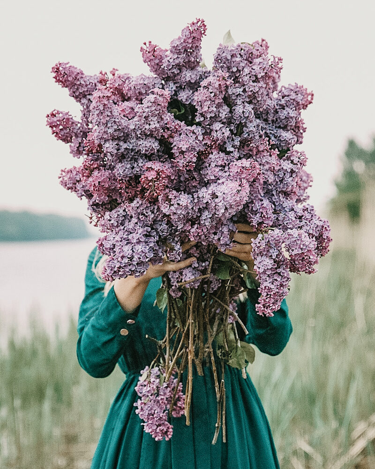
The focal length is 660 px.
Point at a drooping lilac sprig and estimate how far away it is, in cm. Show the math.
Pixel: (158, 402)
Endpoints: (155, 366), (161, 439)
Size in the image = sqrt((161 - 155)^2 + (439 - 366)^2) = 73 px
True size: about 14.5 cm
Depth = focal length * true size / size in the image = 660 * 14.5 / 73 = 131.1 cm
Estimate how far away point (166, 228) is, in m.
1.236
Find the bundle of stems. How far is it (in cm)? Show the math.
Pixel: (200, 333)
Endpoints: (187, 424), (211, 247)
Size in the image = sqrt((211 - 187)^2 + (424 - 247)^2) = 179 px
True size: about 36.4 cm
Depth = focal length * true size / size in the image = 660 * 36.4 / 179 = 134.2 cm
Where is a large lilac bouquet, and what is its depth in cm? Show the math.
Pixel: (196, 179)
Endpoints: (151, 44), (243, 365)
Size in the image = sqrt((243 - 151)^2 + (365 - 44)^2) = 334 px
True size: about 63.1 cm
Depth = focal length * true size / size in the image = 660 * 63.1 / 334 = 124.7 cm
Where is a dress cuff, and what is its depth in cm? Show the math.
Pixel: (116, 316)
Endpoints: (103, 298), (130, 333)
Size in the image = sqrt((130 - 103)^2 + (333 - 298)^2) = 44 px
True size: about 9.5 cm
Depth = focal length * true size / size in the image = 660 * 9.5 / 44 = 142.5 cm
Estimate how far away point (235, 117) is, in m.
1.245
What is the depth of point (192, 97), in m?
1.260
